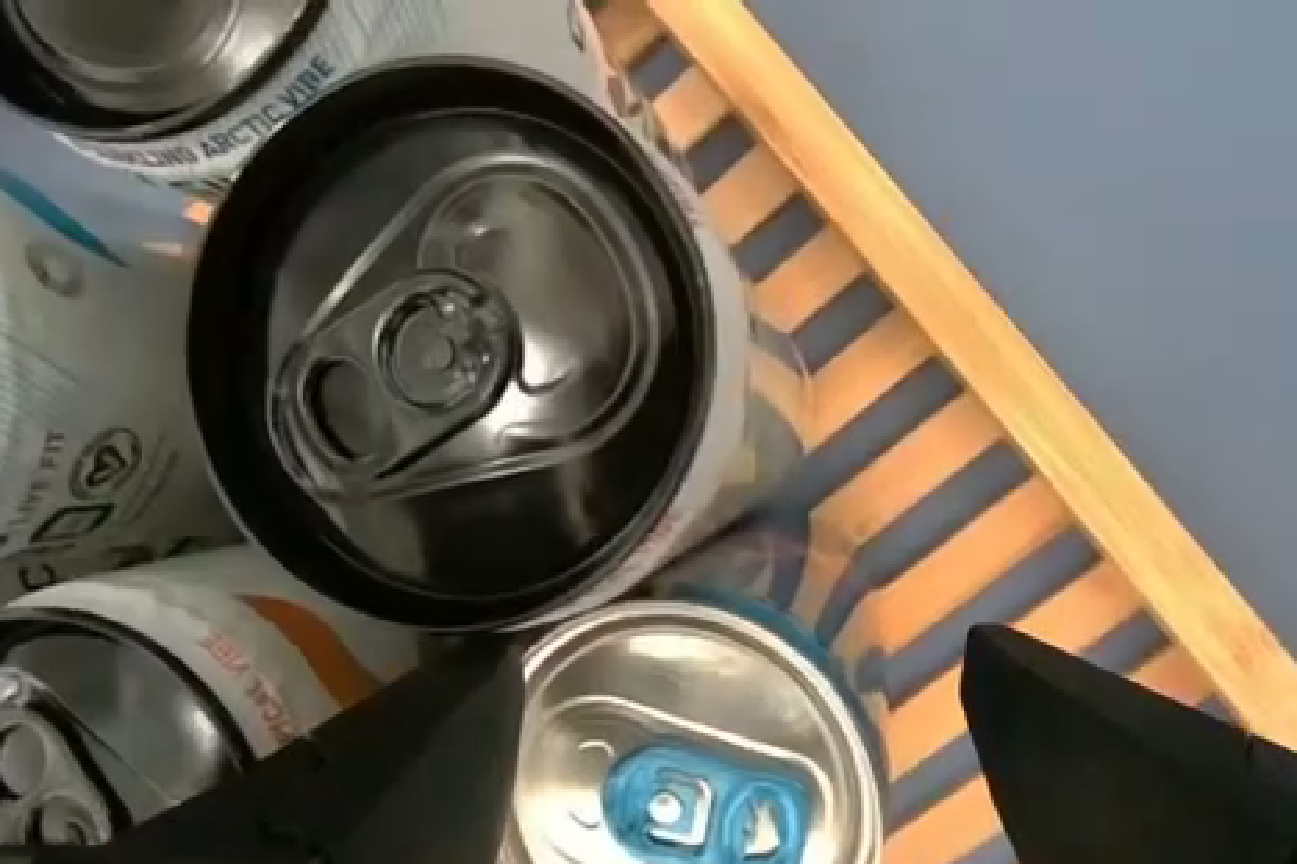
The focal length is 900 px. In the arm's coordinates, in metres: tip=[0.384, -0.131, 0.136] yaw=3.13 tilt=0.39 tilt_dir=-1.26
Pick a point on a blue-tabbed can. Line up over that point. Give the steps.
Blue-tabbed can: at (681, 807)
Spot straight below the gripper: (743, 666)
Error right in the picture ≈ -0.008 m
Error up in the picture ≈ -0.018 m
Picture right, in the arm's axes = (cos(yaw), sin(yaw)) = (cos(3.13), sin(3.13)) = (-1.000, 0.012)
Picture up, in the arm's axes = (-sin(yaw), cos(yaw)) = (-0.012, -1.000)
Move = error right · picture right + error up · picture up = -0.008 · (-1.000, 0.012) + (-0.018) · (-0.012, -1.000) = (0.008, 0.018) m
Target = tip + move = (0.384, -0.131) + (0.008, 0.018) = (0.392, -0.113) m
Length of the move = √(0.008² + 0.018²) = 0.01970 m
Lined up to begin with (within 0.02 m)? 0.01970 < 0.02, so yes
